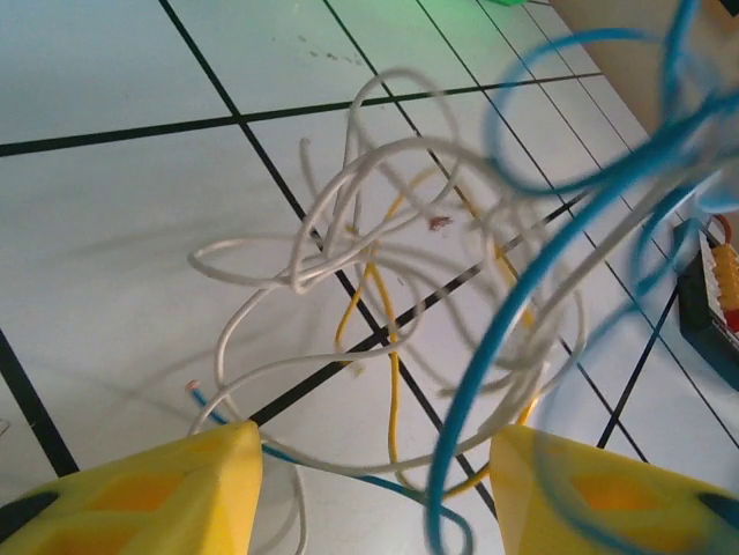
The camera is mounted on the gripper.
If I'm looking through this camera, how far away is the surface at (701, 291)? Use inches. Return JSON.
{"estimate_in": 13.0}
i need the depth for the surface at (42, 494)
Use inches. Return JSON.
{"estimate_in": 2.5}
is the surface at (455, 117) more distant from the lens than the surface at (111, 328)
Return JSON.
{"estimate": true}
For this image, determine the depth of the surface at (84, 191). Use inches. Return JSON.
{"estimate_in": 5.2}
I need the actual distance from the surface at (147, 479) to the surface at (455, 117), not the on-screen one. Use inches. Return JSON.
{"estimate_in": 10.1}
distance from camera to the surface at (150, 417)? Use inches. Return JSON.
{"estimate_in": 4.5}
the depth at the surface at (147, 479)? Use inches. Return JSON.
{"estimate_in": 2.8}
